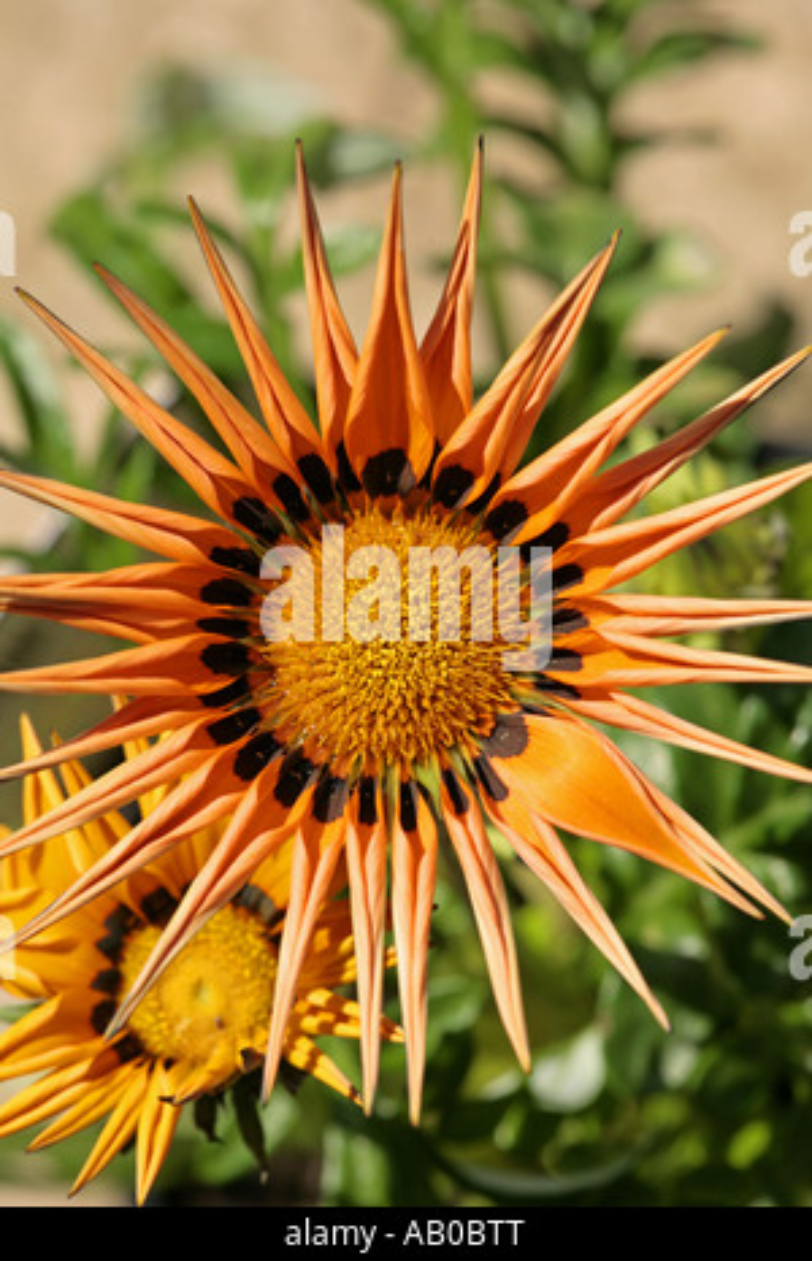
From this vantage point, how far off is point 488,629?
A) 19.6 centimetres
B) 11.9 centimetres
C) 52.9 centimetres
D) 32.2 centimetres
A) 19.6 centimetres
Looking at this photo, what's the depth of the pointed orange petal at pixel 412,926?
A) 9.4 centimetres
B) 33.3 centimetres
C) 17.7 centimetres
C) 17.7 centimetres
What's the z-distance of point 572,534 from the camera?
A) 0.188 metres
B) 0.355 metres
A) 0.188 metres
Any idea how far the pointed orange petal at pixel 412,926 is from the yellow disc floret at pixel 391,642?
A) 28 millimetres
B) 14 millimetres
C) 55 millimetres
A) 28 millimetres
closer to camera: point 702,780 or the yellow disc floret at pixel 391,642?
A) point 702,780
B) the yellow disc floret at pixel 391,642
B) the yellow disc floret at pixel 391,642
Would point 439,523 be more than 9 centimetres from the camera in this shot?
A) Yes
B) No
A) Yes
